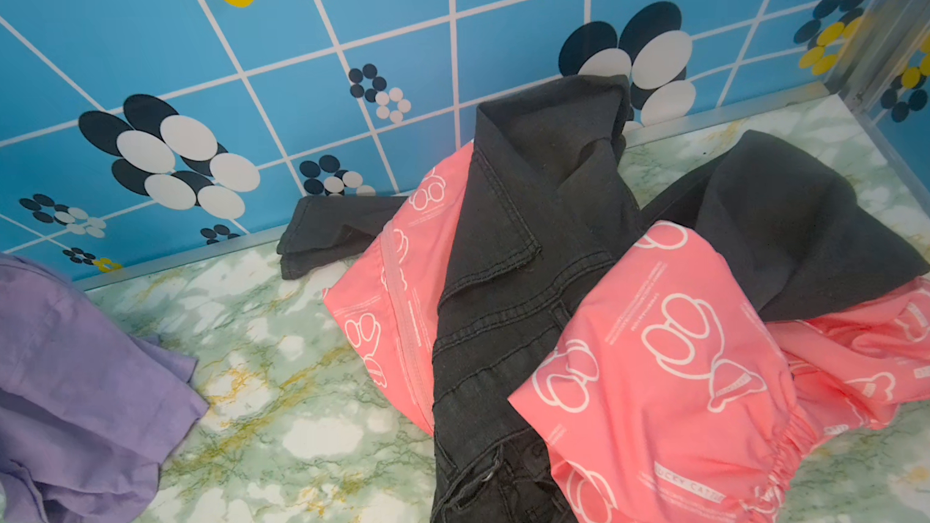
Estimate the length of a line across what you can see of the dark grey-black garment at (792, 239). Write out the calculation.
Actual size ≈ 15.8 cm
Edge pixels: (701, 166), (868, 300)
Apparent size = √((868 − 701)² + (300 − 166)²) = 214 px
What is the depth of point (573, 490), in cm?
24.0
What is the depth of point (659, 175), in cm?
42.0
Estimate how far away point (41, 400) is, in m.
0.386
